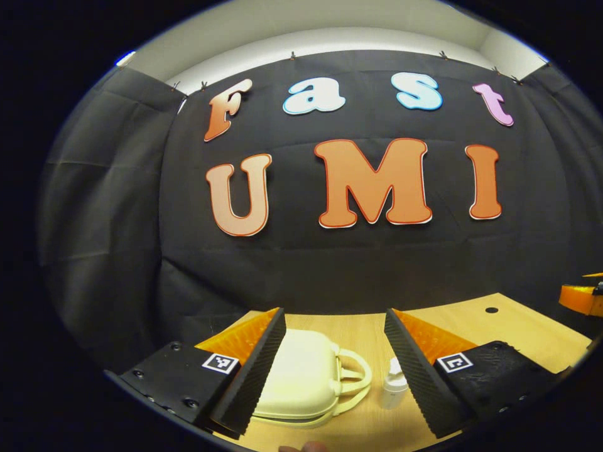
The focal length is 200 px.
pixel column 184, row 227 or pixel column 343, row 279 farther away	pixel column 184, row 227
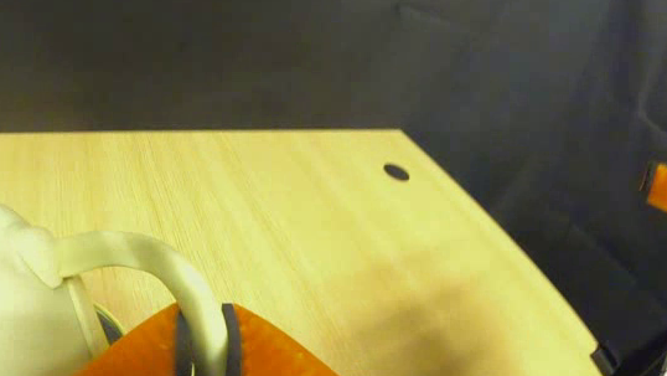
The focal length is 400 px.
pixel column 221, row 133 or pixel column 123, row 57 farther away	pixel column 221, row 133
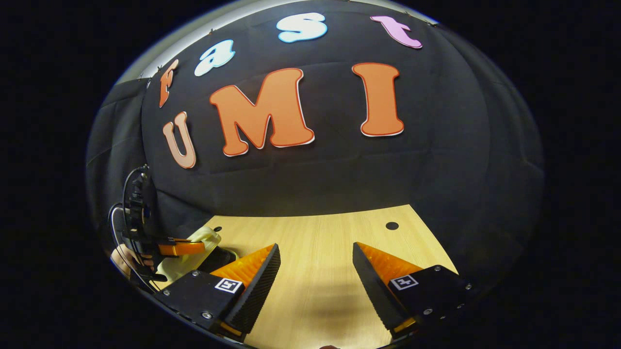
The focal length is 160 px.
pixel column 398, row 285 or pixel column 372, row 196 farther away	pixel column 372, row 196
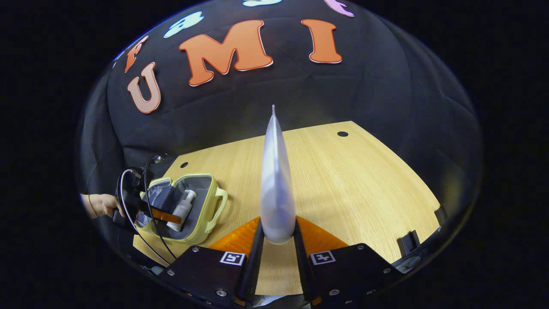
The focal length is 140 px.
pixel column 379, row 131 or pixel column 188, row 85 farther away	pixel column 379, row 131
